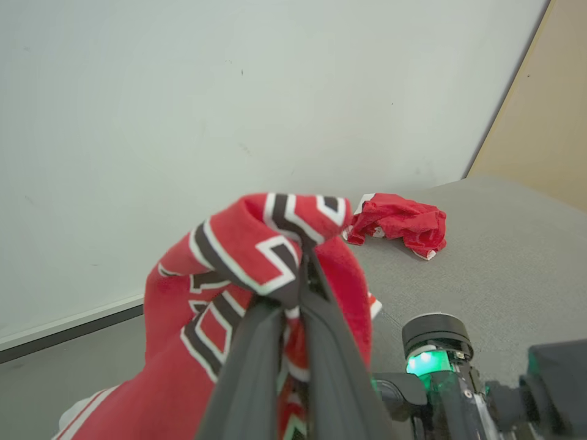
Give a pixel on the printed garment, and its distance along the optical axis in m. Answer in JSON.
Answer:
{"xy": [236, 262], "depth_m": 0.079}

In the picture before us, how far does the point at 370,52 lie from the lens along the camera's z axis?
842mm

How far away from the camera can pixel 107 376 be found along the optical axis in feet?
2.065

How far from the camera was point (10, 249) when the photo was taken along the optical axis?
0.521 metres

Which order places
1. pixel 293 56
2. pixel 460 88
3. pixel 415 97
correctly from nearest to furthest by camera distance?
pixel 293 56
pixel 415 97
pixel 460 88

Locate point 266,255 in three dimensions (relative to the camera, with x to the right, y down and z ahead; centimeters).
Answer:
(-0.7, 0.9, 7.8)

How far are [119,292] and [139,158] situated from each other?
0.346m

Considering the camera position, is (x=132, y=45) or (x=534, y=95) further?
(x=534, y=95)

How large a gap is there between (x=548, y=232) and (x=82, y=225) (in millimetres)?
1067

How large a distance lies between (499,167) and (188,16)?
5.361ft

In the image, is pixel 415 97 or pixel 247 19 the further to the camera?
pixel 415 97

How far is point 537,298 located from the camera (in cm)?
52.6

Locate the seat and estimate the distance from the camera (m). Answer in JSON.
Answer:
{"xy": [510, 268], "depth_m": 0.584}

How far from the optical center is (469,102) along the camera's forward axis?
133.8cm

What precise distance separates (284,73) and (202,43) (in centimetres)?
20.6

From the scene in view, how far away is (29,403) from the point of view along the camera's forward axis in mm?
549

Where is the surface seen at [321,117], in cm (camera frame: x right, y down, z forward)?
(7.9, -28.6, 84.8)

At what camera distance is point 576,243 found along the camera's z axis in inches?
28.12

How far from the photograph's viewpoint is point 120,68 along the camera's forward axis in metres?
0.509
